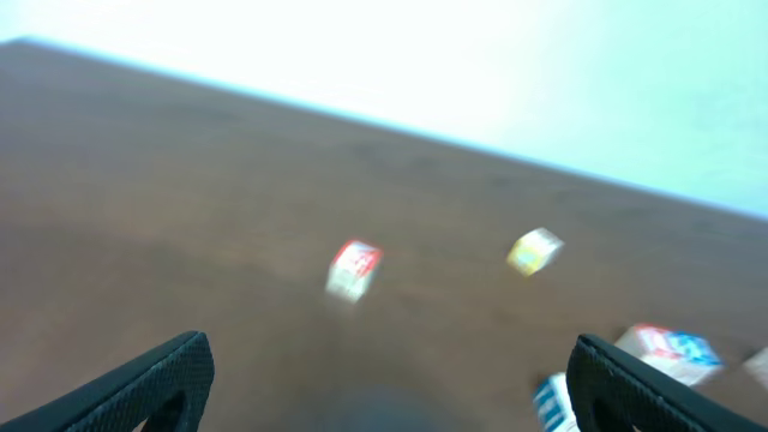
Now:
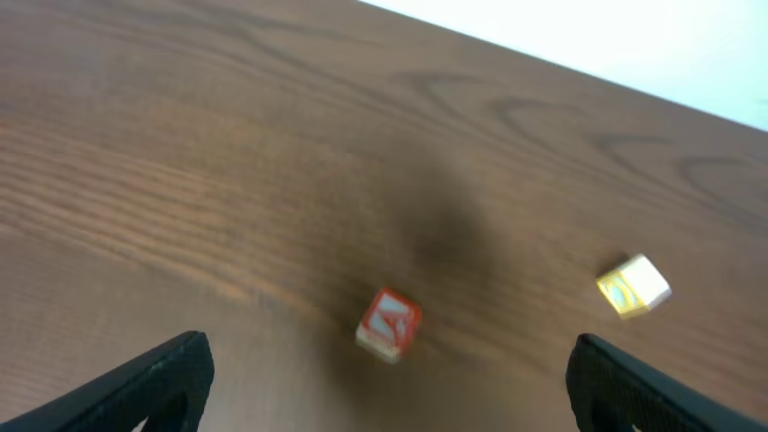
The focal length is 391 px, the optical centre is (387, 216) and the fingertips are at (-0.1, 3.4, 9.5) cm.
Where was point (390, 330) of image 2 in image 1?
[354, 266]
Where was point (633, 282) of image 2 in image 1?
[533, 243]
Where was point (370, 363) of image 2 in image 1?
[338, 306]
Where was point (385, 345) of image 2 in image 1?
[350, 279]
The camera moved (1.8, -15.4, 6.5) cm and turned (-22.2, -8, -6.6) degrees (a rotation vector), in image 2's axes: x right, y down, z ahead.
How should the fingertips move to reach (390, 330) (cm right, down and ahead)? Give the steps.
In image 1: (354, 266)
Lens distortion: small
Without the rotation = (354, 266) rotated by (22.2, 8, 6.6) degrees = (412, 111)
Parallax in y = 111 - 330 = -219 px
Pixels from centre = 111 - 216 = -105 px
Depth = (focal length × move down - pixels from centre × move ahead) / parallax = (391 × (-15.4) - (-105) × 6.5) / (-219) = (-6021.4 - (-682.5)) / (-219) = -5338.9 / (-219) = 24.4 cm
Right of the camera = (x - centre x) × depth / focal length = (390 - 387) × 24.4 / 391 = 0.2 cm
Down from the camera = (y - centre y) × depth / focal length = (330 - 216) × 24.4 / 391 = 7.1 cm
Offset = (right, down, depth) - fingertips = (0.2, 7.1, 24.4) - (-0.1, 3.4, 9.5) = (0.3, 3.7, 14.9) cm
Is that point where the fingertips would close? no
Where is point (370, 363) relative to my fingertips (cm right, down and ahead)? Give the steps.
In image 1: (338, 306)
Lens distortion: small
Without the rotation = (338, 306) rotated by (22.2, 8, 6.6) degrees = (393, 149)
Parallax in y = 149 - 363 = -214 px
Pixels from centre = 149 - 216 = -67 px
Depth = (focal length × move down - pixels from centre × move ahead) / parallax = (391 × (-15.4) - (-67) × 6.5) / (-214) = (-6021.4 - (-435.5)) / (-214) = -5585.9 / (-214) = 26.1 cm
Right of the camera = (x - centre x) × depth / focal length = (370 - 387) × 26.1 / 391 = -1.1 cm
Down from the camera = (y - centre y) × depth / focal length = (363 - 216) × 26.1 / 391 = 9.8 cm
Offset = (right, down, depth) - fingertips = (-1.1, 9.8, 26.1) - (-0.1, 3.4, 9.5) = (-1.0, 6.4, 16.6) cm
Is that point where the fingertips would close? no
